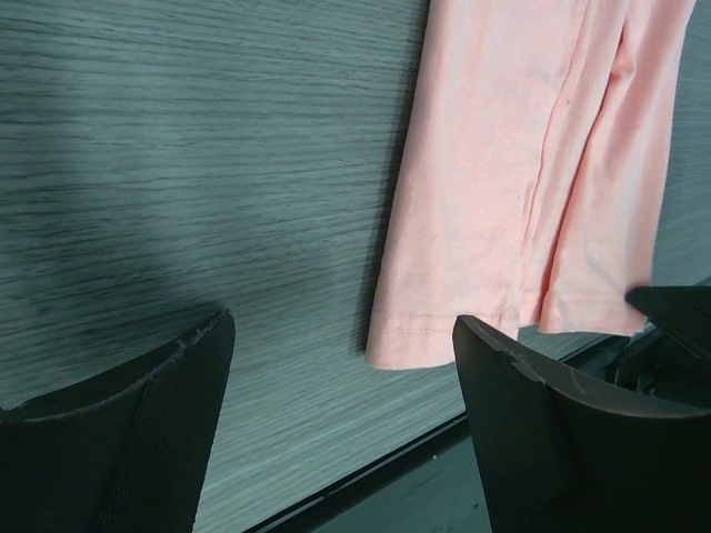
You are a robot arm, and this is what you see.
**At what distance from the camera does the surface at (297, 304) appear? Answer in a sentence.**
Looking through the camera, the surface at (297, 304) is about 6.6 in away.

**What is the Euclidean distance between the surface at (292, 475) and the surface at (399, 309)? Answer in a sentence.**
Taking depth into account, the surface at (292, 475) and the surface at (399, 309) are 3.3 in apart.

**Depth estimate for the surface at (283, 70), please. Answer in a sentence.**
The depth of the surface at (283, 70) is 5.6 in.

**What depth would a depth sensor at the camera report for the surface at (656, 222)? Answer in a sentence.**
The depth of the surface at (656, 222) is 12.3 in.

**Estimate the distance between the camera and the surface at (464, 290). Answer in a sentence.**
The camera sees the surface at (464, 290) at a depth of 8.6 in.

